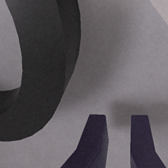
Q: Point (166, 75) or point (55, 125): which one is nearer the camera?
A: Point (166, 75)
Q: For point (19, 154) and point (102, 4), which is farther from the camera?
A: Point (19, 154)
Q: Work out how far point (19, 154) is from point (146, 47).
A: Around 127 mm
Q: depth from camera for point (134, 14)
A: Around 75 mm
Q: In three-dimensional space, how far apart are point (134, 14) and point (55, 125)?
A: Around 79 mm
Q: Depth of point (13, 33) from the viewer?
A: Around 91 mm
